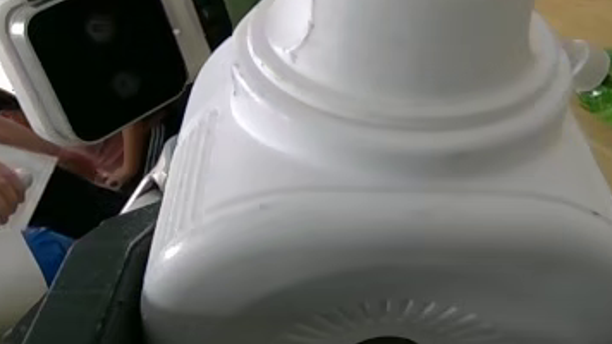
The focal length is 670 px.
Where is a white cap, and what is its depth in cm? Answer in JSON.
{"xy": [587, 59], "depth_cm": 42.0}
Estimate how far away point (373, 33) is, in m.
0.06
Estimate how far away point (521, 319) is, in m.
0.07
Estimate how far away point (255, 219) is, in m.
0.07
